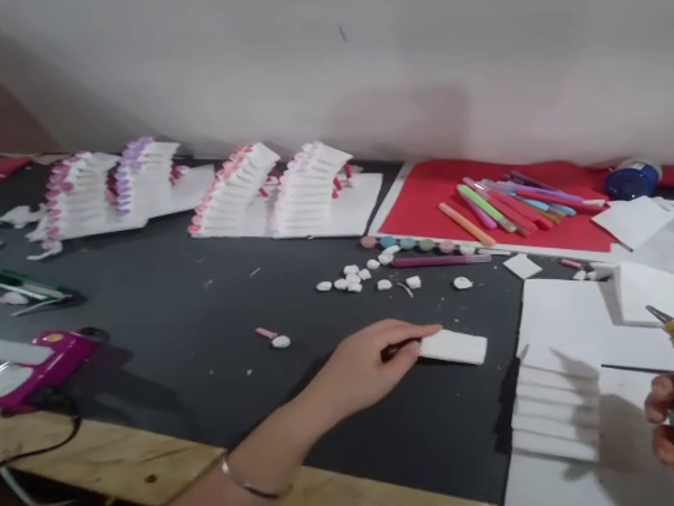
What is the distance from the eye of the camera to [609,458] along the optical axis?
28.3 centimetres

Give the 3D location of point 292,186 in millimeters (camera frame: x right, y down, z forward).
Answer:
(-58, -127, 621)

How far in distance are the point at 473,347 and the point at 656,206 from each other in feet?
1.148

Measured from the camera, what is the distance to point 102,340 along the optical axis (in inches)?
21.92

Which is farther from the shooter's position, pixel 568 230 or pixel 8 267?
pixel 8 267

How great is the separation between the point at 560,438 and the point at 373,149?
57.7 cm

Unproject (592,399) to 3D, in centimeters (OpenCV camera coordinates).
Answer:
(21.2, 16.4, 30.4)

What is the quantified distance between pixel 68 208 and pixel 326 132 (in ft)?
1.386

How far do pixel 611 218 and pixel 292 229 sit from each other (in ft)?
1.416

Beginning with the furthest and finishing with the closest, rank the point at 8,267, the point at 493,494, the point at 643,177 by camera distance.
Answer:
the point at 8,267
the point at 643,177
the point at 493,494

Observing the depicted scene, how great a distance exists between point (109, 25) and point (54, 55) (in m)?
0.141

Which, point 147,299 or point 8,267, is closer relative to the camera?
point 147,299

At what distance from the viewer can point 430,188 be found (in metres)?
0.596

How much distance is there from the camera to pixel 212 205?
2.252 feet

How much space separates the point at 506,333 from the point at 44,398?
1.525 ft

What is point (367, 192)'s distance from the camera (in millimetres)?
625

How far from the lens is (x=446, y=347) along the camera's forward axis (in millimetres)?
383

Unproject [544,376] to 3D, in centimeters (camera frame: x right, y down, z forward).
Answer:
(18.3, 14.6, 33.3)

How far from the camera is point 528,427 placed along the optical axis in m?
0.308

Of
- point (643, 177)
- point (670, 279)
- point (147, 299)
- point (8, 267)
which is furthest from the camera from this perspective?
point (8, 267)

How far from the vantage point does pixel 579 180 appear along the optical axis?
0.523m

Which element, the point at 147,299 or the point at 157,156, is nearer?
the point at 147,299

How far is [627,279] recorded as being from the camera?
36.6 cm
